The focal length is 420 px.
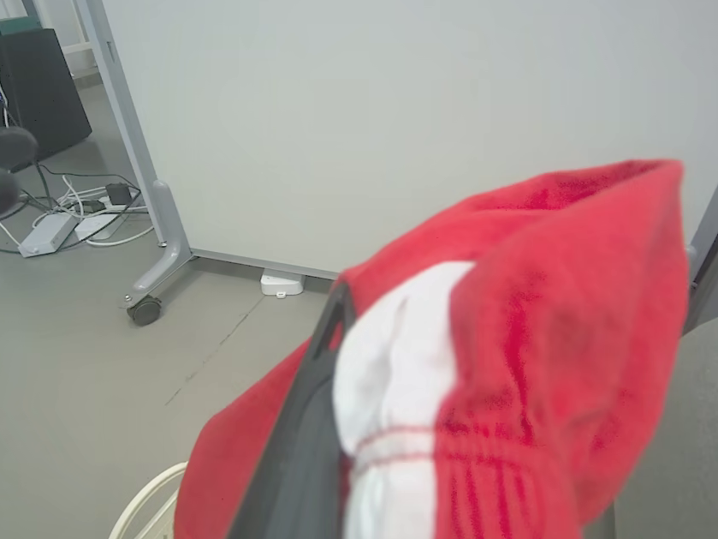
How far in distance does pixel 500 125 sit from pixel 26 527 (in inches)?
33.70

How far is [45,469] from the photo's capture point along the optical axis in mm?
614

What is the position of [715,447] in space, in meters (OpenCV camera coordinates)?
(0.260, 0.130, 0.288)

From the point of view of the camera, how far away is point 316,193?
75.8 centimetres

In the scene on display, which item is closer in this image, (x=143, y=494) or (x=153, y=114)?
(x=143, y=494)

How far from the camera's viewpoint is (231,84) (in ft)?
2.259

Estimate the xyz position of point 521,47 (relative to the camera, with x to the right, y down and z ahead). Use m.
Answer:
(0.207, -0.284, 0.527)

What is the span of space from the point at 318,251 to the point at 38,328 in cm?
62.0

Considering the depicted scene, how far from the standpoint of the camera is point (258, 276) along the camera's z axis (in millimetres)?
986

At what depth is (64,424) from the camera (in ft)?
2.224

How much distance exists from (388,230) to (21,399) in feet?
2.347

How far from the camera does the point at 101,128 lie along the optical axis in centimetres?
200.6

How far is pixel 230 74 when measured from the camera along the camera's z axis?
26.80 inches

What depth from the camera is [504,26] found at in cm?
52.0

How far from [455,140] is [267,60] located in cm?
31.5

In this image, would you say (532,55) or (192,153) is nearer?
(532,55)

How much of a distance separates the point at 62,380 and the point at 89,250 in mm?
481

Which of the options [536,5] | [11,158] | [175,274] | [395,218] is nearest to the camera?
[11,158]

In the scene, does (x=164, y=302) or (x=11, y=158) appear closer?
(x=11, y=158)

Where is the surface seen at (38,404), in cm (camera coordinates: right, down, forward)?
(-55.6, 23.5, 71.2)

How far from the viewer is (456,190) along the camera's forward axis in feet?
2.182

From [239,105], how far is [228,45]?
0.301 ft

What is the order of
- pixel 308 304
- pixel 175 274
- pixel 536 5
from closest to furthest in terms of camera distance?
pixel 536 5 → pixel 308 304 → pixel 175 274
